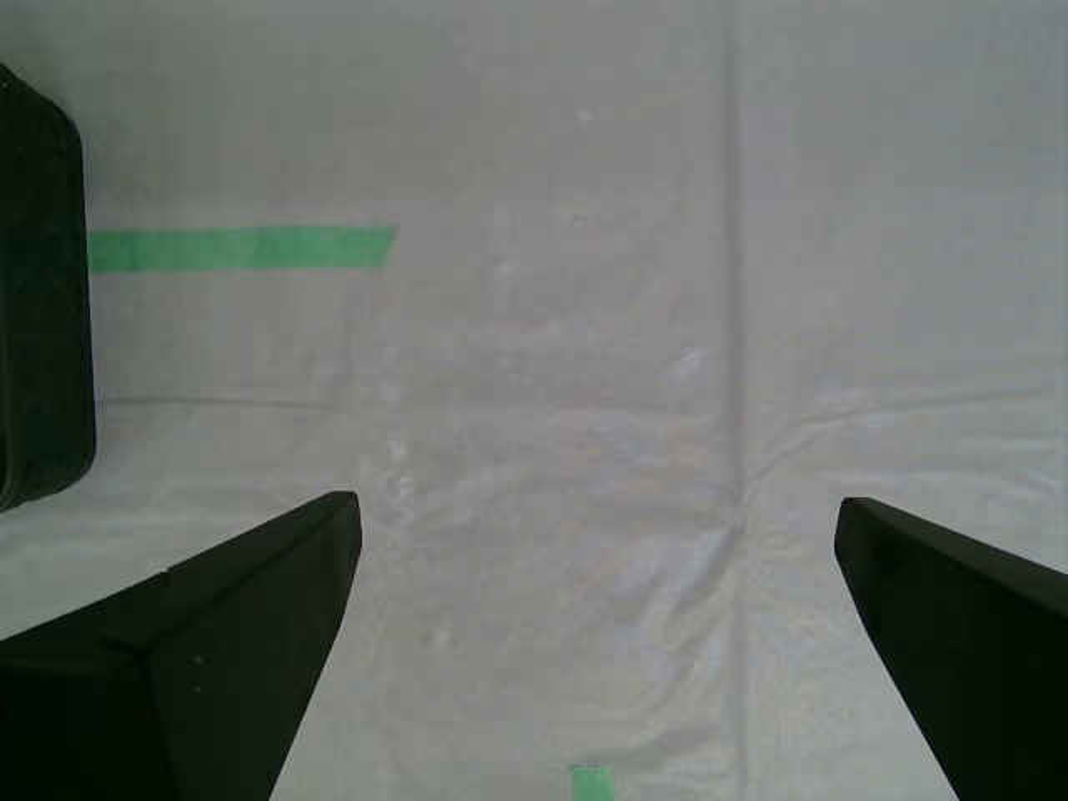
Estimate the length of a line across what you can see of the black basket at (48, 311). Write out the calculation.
Real span ≈ 16.9 cm
Edges: (48, 100), (48, 494)
Span in pixels = 494 - 100 = 394 px
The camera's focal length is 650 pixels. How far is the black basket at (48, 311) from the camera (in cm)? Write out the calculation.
Depth = focal length × real span / span in pixels = 650 × 16.9 / 394 = 27.9 cm
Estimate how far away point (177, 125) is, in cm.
29.8
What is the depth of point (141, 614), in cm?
6.3
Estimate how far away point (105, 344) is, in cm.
29.8
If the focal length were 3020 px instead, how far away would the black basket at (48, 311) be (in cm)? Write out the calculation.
Depth = focal length × real span / span in pixels = 3020 × 16.9 / 394 = 129.5 cm
